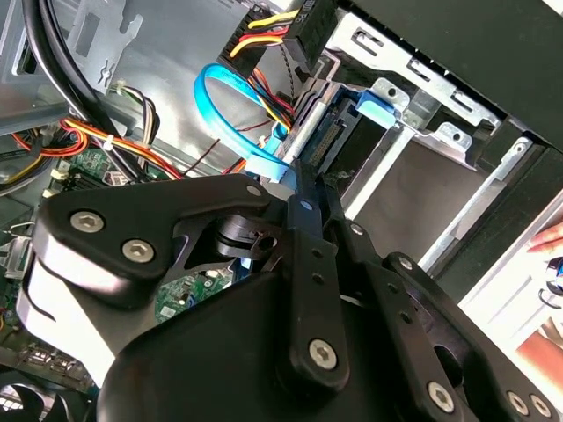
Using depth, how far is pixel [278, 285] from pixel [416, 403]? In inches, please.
About 1.5 inches.
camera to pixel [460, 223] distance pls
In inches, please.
About 6.3 inches.
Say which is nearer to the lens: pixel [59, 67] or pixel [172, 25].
Pixel [59, 67].
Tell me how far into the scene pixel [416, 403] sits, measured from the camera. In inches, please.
About 2.4 inches.
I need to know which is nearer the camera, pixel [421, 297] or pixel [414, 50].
Pixel [421, 297].
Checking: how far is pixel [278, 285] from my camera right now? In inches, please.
About 3.4 inches.
